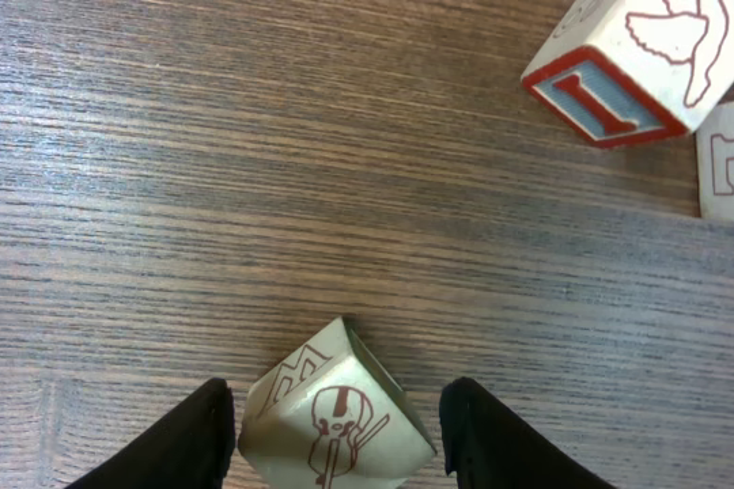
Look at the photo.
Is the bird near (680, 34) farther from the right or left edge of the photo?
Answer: left
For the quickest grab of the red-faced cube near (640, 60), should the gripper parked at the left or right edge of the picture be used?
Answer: right
